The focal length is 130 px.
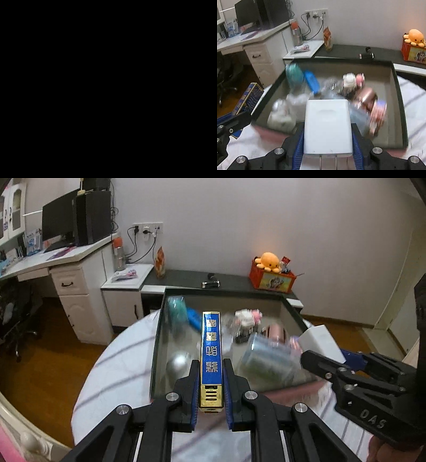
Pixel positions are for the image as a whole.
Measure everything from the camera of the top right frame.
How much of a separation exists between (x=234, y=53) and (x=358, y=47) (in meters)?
2.080

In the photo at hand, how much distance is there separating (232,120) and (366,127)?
0.606 ft

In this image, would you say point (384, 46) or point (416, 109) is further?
point (384, 46)

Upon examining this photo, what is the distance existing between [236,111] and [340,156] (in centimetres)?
13.8

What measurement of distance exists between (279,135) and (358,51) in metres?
1.085

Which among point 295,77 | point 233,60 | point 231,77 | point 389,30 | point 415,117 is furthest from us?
point 233,60

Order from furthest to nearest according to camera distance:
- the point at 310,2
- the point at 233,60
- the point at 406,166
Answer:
the point at 233,60
the point at 310,2
the point at 406,166

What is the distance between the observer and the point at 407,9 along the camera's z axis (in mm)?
818

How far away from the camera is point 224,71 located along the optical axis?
4.604ft

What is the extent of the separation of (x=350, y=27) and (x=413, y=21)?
62.2cm

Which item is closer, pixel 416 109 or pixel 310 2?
pixel 416 109

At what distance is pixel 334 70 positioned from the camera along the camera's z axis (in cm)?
36.1

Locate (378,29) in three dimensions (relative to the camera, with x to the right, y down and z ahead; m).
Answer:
(0.522, -0.522, 1.061)

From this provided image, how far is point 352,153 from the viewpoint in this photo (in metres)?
0.090

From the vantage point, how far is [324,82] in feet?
1.148

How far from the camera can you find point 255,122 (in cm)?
21.5

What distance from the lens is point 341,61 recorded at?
13.53 inches

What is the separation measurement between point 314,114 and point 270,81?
1.248 meters

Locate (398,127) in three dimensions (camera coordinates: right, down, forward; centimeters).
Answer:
(13.2, 7.2, 18.9)

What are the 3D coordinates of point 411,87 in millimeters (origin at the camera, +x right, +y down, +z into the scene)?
(240, 2, 289)

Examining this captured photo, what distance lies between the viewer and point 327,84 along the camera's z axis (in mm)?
342

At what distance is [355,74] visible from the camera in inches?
13.62

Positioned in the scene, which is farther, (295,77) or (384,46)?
(384,46)
